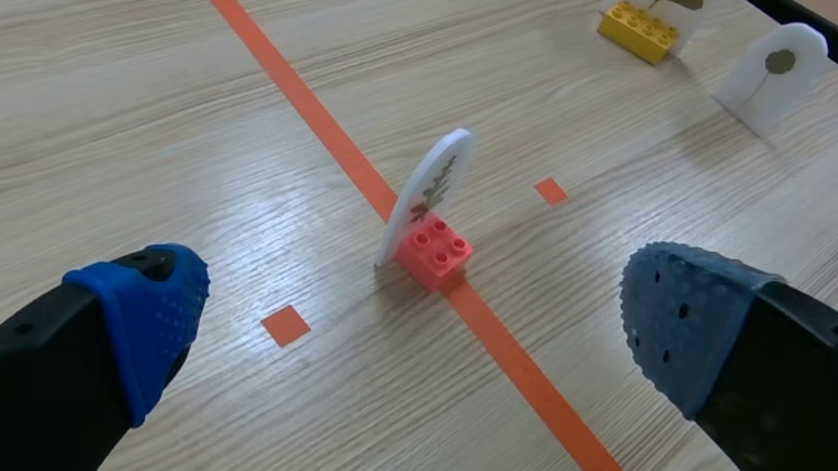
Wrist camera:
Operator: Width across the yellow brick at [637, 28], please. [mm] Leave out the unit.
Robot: 40
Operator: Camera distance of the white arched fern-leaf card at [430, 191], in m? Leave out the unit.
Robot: 0.315
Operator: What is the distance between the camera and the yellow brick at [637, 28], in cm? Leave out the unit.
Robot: 52.8
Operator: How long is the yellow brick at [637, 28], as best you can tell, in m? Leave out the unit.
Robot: 0.066
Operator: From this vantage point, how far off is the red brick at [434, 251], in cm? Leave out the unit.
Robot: 34.3
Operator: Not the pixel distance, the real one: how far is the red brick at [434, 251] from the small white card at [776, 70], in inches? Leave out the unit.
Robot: 14.1
